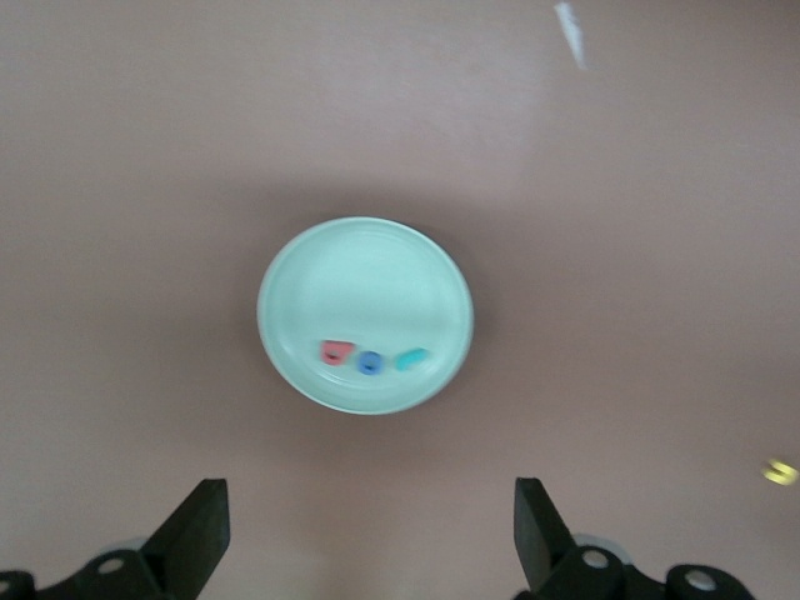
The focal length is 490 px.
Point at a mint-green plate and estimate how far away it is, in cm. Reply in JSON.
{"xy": [363, 281], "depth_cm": 46.4}
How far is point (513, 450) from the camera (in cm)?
53.3
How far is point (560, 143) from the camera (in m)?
0.42
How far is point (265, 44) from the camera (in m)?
0.40
